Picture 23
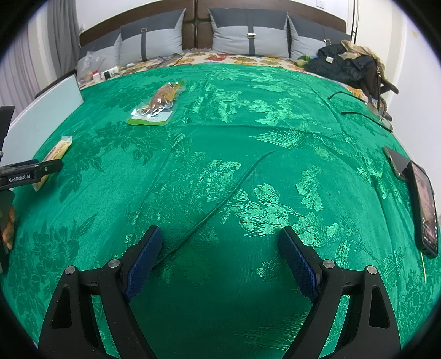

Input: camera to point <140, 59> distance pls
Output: 94.6cm
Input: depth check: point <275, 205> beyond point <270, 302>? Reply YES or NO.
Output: YES
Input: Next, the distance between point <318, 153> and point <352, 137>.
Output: 10.3cm
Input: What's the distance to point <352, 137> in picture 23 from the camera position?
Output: 19.6cm
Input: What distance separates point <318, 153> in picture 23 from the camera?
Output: 17.0cm
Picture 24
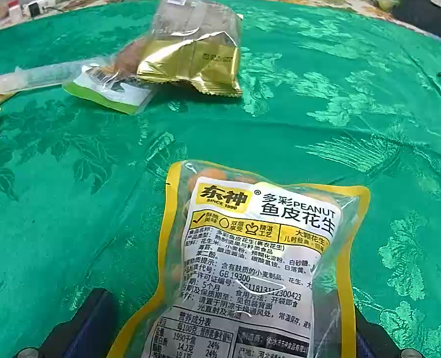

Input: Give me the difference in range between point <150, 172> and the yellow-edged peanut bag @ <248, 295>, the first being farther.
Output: 7.1cm
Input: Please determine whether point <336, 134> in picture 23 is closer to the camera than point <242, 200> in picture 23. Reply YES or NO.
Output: NO
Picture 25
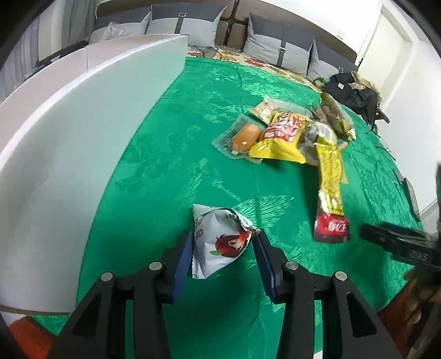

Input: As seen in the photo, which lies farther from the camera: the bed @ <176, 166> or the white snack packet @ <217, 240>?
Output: The bed
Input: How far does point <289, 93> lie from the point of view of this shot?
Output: 41.2cm
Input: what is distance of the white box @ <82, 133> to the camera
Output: 8.3cm
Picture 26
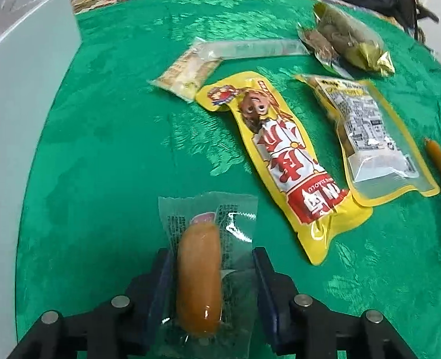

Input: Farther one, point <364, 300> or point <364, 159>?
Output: Point <364, 159>
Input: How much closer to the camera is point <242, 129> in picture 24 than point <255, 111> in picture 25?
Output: 6.9cm
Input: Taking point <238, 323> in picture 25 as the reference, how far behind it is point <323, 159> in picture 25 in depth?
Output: 9.4cm
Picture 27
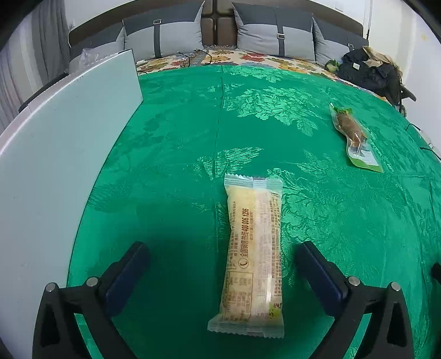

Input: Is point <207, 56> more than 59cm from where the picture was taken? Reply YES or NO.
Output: YES
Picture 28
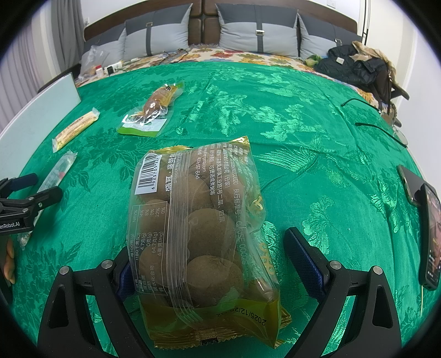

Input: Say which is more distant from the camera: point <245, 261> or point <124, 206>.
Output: Point <124, 206>
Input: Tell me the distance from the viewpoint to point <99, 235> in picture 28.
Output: 11.2cm
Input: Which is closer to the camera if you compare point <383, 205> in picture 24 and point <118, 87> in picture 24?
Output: Point <383, 205> in picture 24
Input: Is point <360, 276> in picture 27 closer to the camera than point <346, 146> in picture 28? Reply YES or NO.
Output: YES
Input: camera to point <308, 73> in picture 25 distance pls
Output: 107.3cm
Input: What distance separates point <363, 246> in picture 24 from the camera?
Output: 13.0cm
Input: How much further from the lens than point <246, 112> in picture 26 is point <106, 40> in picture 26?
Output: 10.8cm
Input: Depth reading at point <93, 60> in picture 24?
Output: 25.0cm
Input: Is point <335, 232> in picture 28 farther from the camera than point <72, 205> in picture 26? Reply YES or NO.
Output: NO
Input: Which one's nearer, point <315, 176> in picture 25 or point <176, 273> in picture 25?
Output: Point <176, 273> in picture 25
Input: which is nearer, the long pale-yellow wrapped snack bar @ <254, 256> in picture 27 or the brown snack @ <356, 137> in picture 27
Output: The long pale-yellow wrapped snack bar
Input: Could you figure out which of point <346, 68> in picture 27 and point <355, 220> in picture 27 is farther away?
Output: Point <346, 68> in picture 27
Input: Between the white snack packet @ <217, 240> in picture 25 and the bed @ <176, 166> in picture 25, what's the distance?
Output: 9.7cm
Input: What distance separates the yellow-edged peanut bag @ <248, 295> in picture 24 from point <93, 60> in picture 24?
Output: 25.1cm
